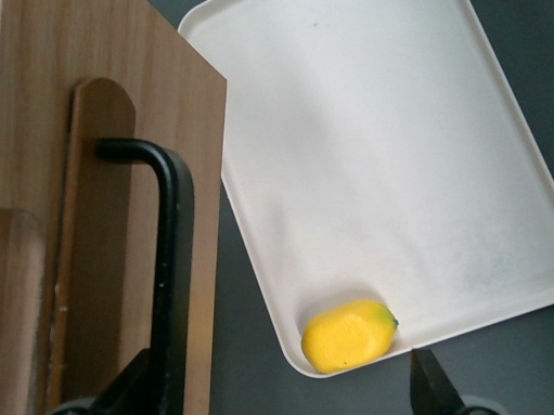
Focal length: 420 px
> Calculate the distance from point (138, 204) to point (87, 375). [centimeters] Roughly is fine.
Around 6 cm, point to point.
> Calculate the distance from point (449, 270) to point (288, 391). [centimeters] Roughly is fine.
Around 19 cm, point to point.
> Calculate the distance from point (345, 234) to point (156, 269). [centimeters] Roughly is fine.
Around 27 cm, point to point.
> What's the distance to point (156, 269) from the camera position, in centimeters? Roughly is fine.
About 13 cm.
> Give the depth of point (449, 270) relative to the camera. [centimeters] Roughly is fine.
About 35 cm.
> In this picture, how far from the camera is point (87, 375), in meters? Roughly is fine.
Point (87, 375) sits about 0.14 m away.
